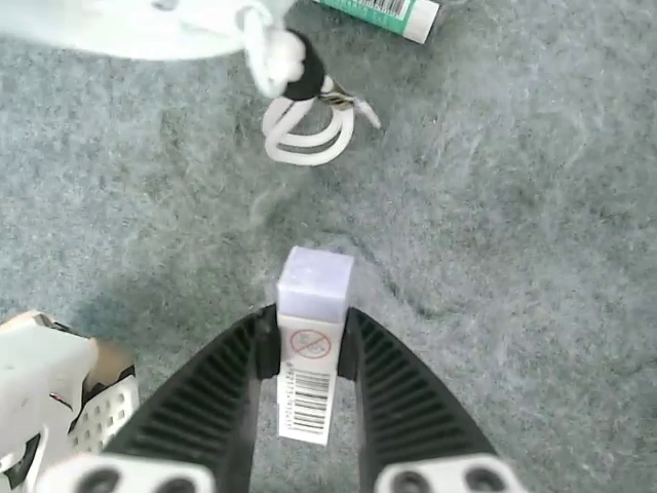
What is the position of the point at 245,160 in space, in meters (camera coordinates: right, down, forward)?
(-0.053, -0.049, 0.265)

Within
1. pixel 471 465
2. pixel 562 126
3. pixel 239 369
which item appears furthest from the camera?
pixel 562 126

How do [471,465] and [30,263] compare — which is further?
[30,263]

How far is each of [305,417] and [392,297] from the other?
0.128 metres

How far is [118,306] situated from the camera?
28.2 cm

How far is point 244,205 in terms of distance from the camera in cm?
26.9

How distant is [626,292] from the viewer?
0.258m

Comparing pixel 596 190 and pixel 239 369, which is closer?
pixel 239 369

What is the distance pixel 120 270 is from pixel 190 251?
45 millimetres

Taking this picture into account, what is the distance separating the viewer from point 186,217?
0.894 ft

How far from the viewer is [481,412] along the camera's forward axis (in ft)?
0.892

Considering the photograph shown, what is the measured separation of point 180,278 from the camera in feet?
0.912

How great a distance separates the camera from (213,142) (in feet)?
0.872

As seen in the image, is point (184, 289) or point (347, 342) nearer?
point (347, 342)

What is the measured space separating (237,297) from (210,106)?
4.38 inches

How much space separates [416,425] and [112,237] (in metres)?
0.243

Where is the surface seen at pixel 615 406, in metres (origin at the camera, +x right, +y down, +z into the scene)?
(0.159, 0.091, 0.266)

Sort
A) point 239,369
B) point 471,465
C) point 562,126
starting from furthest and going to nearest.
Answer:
point 562,126 → point 239,369 → point 471,465

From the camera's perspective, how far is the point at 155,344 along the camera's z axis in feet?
0.930

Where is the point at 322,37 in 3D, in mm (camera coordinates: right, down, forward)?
(-8, -114, 254)

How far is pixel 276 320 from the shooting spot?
128 millimetres

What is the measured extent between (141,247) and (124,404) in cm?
9.2

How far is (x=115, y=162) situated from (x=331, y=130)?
0.419 ft
